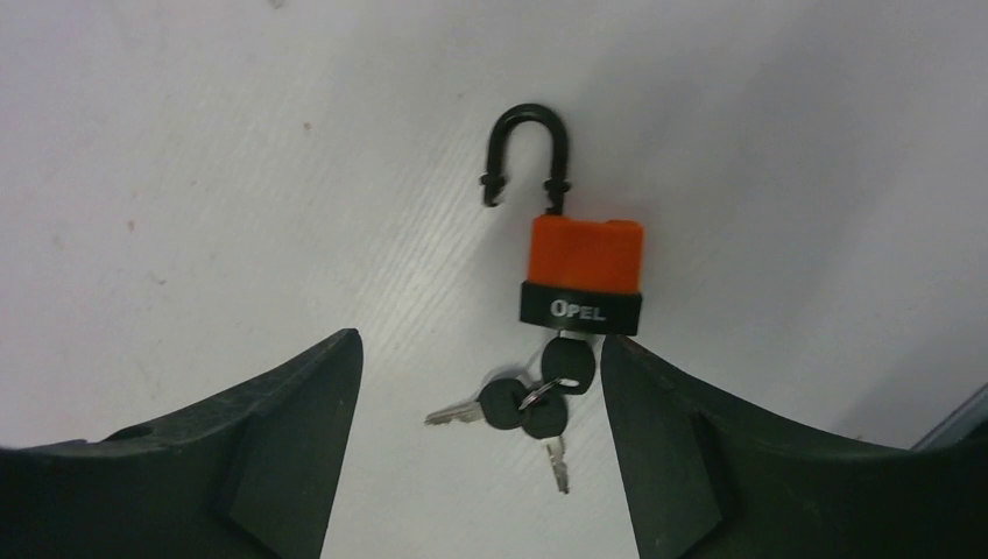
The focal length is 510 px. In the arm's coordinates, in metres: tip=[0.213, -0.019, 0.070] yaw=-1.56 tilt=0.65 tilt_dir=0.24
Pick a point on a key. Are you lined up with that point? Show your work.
Key: at (530, 402)
Where the gripper would land, going straight down: (510, 282)
Offset right in the picture ≈ 0.010 m
Offset up in the picture ≈ -0.050 m
Picture right, in the arm's axes = (cos(yaw), sin(yaw)) = (cos(-1.56), sin(-1.56)) = (0.011, -1.000)
Picture up, in the arm's axes = (-sin(yaw), cos(yaw)) = (1.000, 0.011)
Move = offset right * picture right + offset up * picture up = 0.010 * (0.011, -1.000) + (-0.050) * (1.000, 0.011) = (-0.050, -0.011) m
Goal = tip + move = (0.213, -0.019) + (-0.050, -0.011) = (0.163, -0.030) m
Length of the move = sqrt((-0.050)^2 + (-0.011)^2) = 0.051 m
Lined up (within 0.02 m)? 0.051 >= 0.02, so no
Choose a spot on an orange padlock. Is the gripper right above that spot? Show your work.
Orange padlock: at (580, 262)
Where the gripper would land, going straight down: (510, 282)
Offset right in the picture ≈ 0.028 m
Offset up in the picture ≈ 0.015 m
Picture right, in the arm's axes = (cos(yaw), sin(yaw)) = (cos(-1.56), sin(-1.56)) = (0.011, -1.000)
Picture up, in the arm's axes = (-sin(yaw), cos(yaw)) = (1.000, 0.011)
Move = offset right * picture right + offset up * picture up = 0.028 * (0.011, -1.000) + 0.015 * (1.000, 0.011) = (0.015, -0.028) m
Goal = tip + move = (0.213, -0.019) + (0.015, -0.028) = (0.228, -0.047) m
Length of the move = sqrt(0.015^2 + (-0.028)^2) = 0.032 m
Lined up (within 0.02 m)? 0.032 >= 0.02, so no
